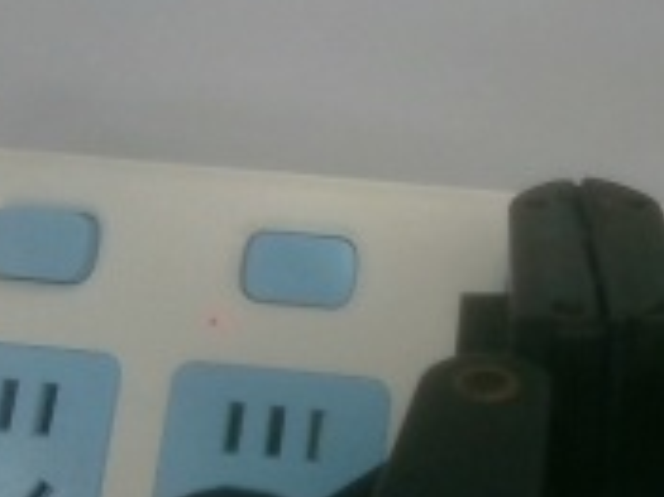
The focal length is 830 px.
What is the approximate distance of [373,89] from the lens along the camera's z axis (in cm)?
16.8

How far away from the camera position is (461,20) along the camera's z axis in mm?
166

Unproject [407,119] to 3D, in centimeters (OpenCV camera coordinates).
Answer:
(1.6, -2.6, 16.6)

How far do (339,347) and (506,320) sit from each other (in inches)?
1.98

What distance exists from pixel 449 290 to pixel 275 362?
0.03 metres

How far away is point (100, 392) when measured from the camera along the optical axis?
139 mm

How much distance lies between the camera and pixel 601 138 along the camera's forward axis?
6.18 inches

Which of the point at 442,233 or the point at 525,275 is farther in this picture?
the point at 442,233

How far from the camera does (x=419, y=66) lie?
0.17 metres

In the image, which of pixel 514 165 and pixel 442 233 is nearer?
pixel 442 233

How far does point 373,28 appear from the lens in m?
0.17

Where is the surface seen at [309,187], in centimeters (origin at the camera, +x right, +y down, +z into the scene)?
(-0.3, -1.0, 13.7)

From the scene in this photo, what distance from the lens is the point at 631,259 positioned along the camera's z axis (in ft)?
0.27

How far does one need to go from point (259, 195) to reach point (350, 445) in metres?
0.04

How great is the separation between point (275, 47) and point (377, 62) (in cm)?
2.1

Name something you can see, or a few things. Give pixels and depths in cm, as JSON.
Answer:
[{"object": "power strip", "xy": [172, 309], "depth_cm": 13.8}]

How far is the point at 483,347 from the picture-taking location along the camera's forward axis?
0.272ft
